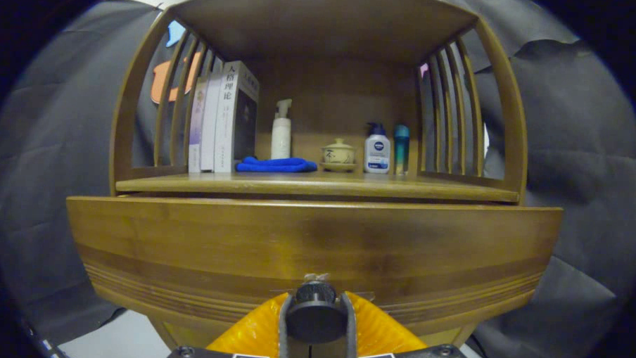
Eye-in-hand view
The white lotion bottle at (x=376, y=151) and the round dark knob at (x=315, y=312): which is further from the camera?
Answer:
The white lotion bottle, by depth.
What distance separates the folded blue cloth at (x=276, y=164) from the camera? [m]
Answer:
0.432 metres or so.
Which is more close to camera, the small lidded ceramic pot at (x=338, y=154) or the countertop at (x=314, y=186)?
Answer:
It's the countertop.
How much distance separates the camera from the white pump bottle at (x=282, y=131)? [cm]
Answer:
It's roughly 52.3 centimetres from the lens.
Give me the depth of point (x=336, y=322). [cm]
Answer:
Close to 9.5 centimetres.
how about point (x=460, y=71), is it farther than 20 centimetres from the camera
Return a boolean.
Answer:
True
